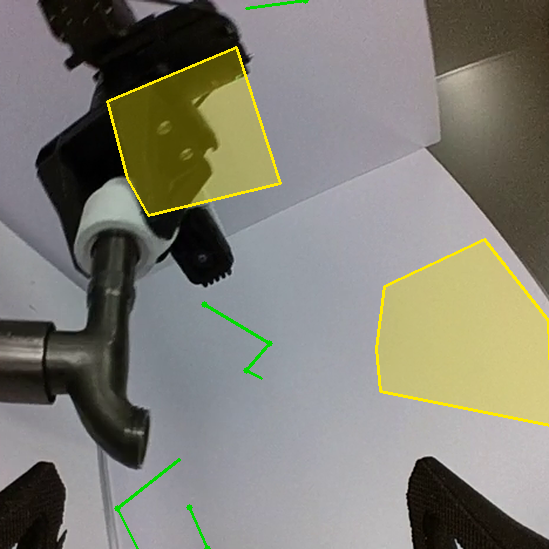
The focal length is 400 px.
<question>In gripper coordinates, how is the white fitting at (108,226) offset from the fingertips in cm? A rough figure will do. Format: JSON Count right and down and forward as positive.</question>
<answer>{"right_cm": -6, "down_cm": -4, "forward_cm": 9}</answer>
